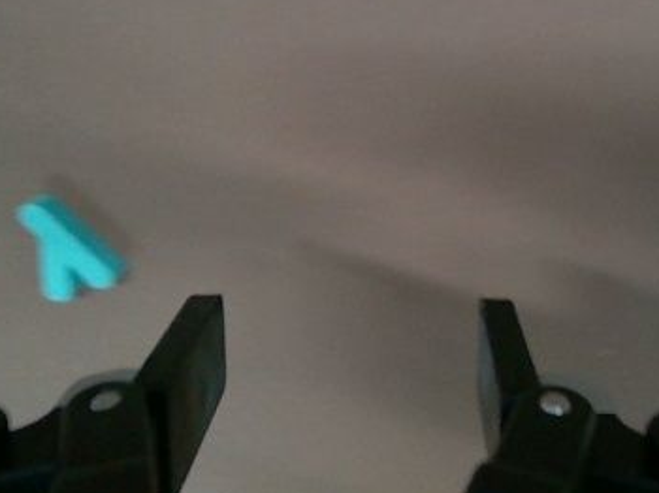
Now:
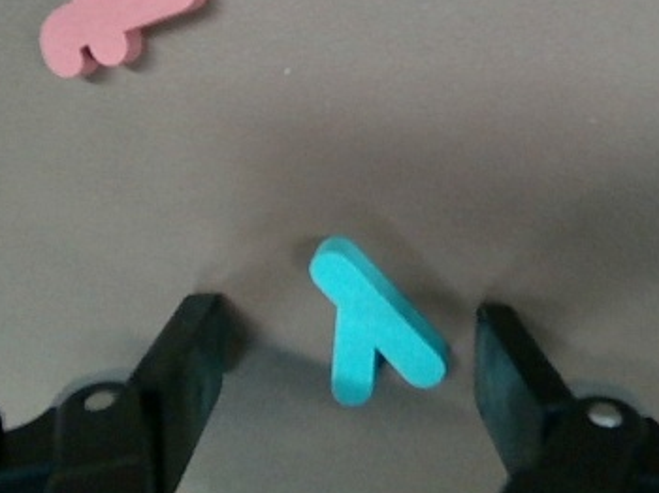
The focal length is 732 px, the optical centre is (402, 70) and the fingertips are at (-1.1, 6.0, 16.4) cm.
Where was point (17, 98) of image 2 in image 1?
out of view
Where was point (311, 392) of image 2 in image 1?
[28, 294]
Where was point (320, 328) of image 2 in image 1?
[28, 253]
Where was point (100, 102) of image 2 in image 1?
out of view
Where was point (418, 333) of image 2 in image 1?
[95, 255]
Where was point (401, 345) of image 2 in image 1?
[85, 262]
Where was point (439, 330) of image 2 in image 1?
[115, 252]
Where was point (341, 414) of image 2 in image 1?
[57, 309]
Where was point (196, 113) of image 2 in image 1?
out of view
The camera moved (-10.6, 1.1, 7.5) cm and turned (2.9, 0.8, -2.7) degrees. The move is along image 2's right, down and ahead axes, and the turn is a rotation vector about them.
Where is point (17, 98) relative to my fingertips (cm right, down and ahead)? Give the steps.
In image 1: out of view, so can't triangulate
Estimated depth ≈ 15.2 cm
Right of the camera = (x − centre x) × depth / focal length = (17 − 402) × 15.2 / 732 = -8.0 cm
Down from the camera = (y − centre y) × depth / focal length = (98 − 70) × 15.2 / 732 = 0.6 cm
Offset = (right, down, depth) − fingertips = (-8.0, 0.6, 15.2) − (-1.1, 6.0, 16.4) = (-6.9, -5.4, -1.2) cm
Is that point where the fingertips would close? no
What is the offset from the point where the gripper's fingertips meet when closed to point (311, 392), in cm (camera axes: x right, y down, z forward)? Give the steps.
In image 1: (28, 294)
Lens distortion: small
Without the rotation = (28, 294) rotated by (-2.9, -0.8, 2.7) degrees = (-3, 318)
Shift in x = -3 − 311 = -314 px
Pixels from centre = -3 − 402 = -405 px
Depth = (focal length × move right − pixels from centre × move ahead) / shift = (732 × (-10.6) − (-405) × 7.5) / (-314) = (-7759.2 − (-3037.5)) / (-314) = -4721.7 / (-314) = 15.0 cm
Right of the camera = (x − centre x) × depth / focal length = (311 − 402) × 15.0 / 732 = -1.9 cm
Down from the camera = (y − centre y) × depth / focal length = (392 − 70) × 15.0 / 732 = 6.6 cm
Offset = (right, down, depth) − fingertips = (-1.9, 6.6, 15.0) − (-1.1, 6.0, 16.4) = (-0.8, 0.6, -1.4) cm
Is that point where the fingertips would close? yes
